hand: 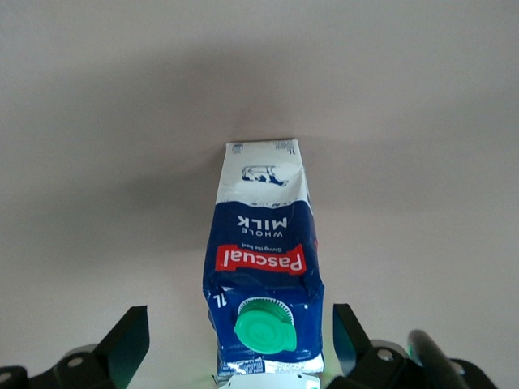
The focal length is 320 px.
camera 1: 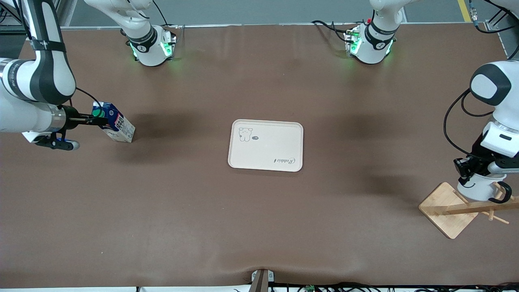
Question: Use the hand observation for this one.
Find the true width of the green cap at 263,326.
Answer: 3.3 centimetres.

